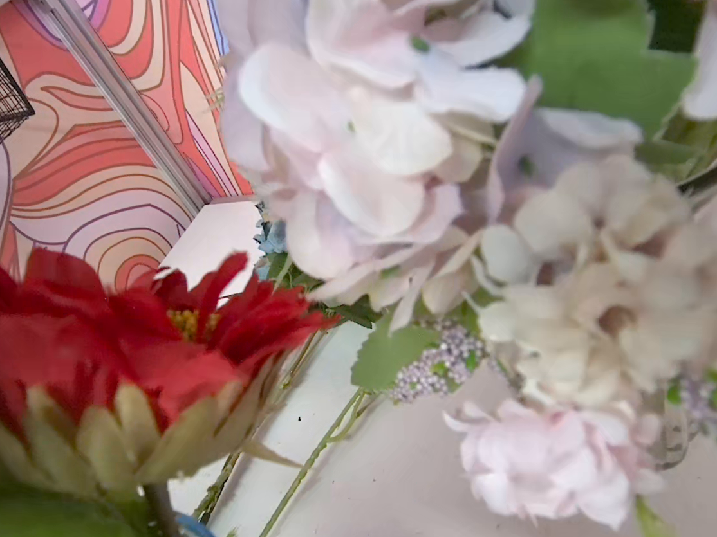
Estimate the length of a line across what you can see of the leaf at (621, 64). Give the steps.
Physical size ~ 2.8 cm
Edges: (532, 20), (681, 93)
Size in the image = sqrt((681 - 532)**2 + (93 - 20)**2) = 166 px
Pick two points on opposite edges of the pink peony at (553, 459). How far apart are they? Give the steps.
Physical size ~ 1.9 cm
Edges: (552, 517), (554, 409)
Size in the image = sqrt((554 - 552)**2 + (517 - 409)**2) = 108 px
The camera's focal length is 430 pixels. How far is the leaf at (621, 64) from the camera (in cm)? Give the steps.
Distance = focal length * physical size / size in the image = 430 * 2.8 / 166 = 7.3 cm
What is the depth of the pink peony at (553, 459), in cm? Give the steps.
Distance = focal length * physical size / size in the image = 430 * 1.9 / 108 = 7.6 cm
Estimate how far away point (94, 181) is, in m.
0.70
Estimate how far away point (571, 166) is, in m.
0.07
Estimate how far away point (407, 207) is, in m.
0.07
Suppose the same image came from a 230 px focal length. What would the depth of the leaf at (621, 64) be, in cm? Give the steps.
Distance = focal length * physical size / size in the image = 230 * 2.8 / 166 = 3.9 cm
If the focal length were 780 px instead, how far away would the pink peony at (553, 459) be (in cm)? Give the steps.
Distance = focal length * physical size / size in the image = 780 * 1.9 / 108 = 13.7 cm
